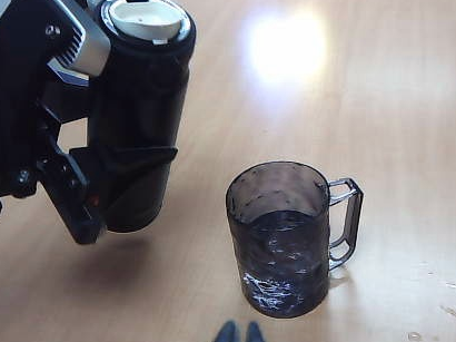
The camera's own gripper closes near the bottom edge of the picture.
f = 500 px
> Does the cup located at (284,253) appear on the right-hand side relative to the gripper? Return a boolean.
True
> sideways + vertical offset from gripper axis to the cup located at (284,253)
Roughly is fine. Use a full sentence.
To center the cup located at (284,253) on the tool axis, the gripper moves 1 cm to the right and 14 cm down.
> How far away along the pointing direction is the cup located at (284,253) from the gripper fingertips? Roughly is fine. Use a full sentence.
The forward offset of the cup located at (284,253) from the gripper's fingertips along the gripper's axis is 21 cm.
